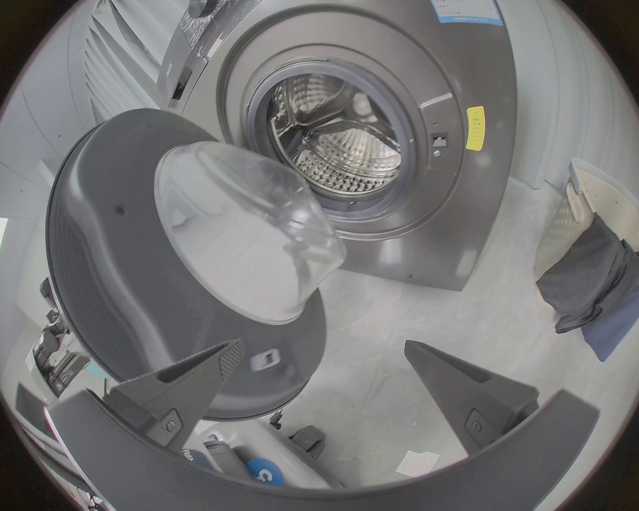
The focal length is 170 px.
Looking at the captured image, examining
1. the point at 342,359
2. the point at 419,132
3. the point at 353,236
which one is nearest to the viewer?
the point at 419,132

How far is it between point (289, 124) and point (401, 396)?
2.984 ft

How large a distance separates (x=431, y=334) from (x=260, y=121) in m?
0.664

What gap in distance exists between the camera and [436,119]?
0.146 meters

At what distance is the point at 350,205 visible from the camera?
1.298ft

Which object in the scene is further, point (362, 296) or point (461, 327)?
point (362, 296)

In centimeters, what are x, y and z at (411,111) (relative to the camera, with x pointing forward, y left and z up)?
(15.5, -10.9, 17.2)

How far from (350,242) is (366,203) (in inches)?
5.24

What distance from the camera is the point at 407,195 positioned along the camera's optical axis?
0.857ft

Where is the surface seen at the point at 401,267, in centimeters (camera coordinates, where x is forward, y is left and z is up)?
(45.3, -22.6, -3.3)

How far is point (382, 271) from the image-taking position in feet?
1.746

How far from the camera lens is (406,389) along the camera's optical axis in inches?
14.66

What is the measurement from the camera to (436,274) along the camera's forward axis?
1.334 feet

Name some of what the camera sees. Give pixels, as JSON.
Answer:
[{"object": "clothes", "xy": [591, 278]}, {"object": "basket", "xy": [599, 199]}]

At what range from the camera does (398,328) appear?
0.482 metres

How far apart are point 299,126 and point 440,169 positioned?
1.693 feet

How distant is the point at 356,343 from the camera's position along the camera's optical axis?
0.515 m

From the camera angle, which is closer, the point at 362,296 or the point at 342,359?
the point at 342,359
